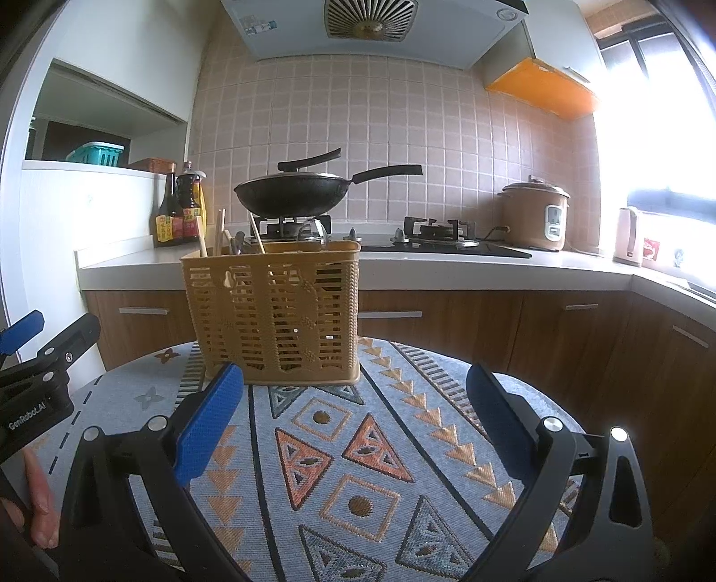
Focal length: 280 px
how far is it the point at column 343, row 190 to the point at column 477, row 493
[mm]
657 mm.
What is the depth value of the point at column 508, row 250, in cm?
59.8 cm.
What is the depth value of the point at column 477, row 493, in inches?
5.8 in.
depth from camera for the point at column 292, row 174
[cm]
55.4 cm.
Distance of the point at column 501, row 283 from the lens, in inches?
17.7 in.
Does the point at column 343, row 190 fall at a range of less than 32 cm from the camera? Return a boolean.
False
